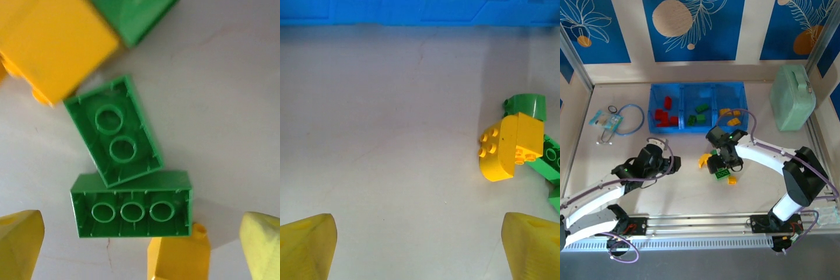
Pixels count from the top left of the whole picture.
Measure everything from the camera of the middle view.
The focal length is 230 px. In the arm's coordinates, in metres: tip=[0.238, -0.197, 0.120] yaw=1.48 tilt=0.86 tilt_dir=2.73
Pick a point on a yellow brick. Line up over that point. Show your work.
Yellow brick: pixel (508, 146)
Spot straight below the gripper: (375, 225)
Error right in the picture ≈ 0.116 m
Error up in the picture ≈ 0.069 m
Picture right, in the arm's axes = (cos(yaw), sin(yaw)) = (cos(1.48), sin(1.48)) = (0.091, 0.996)
Picture up, in the arm's axes = (-sin(yaw), cos(yaw)) = (-0.996, 0.091)
Move = error right · picture right + error up · picture up = 0.116 · (0.091, 0.996) + 0.069 · (-0.996, 0.091) = (-0.058, 0.122) m
Goal = tip + move = (0.238, -0.197) + (-0.058, 0.122) = (0.180, -0.075) m
Distance to move = √((-0.058)² + 0.122²) = 0.135 m
Lined up before the move (within 0.02 m)? 0.135 ≥ 0.02, so no
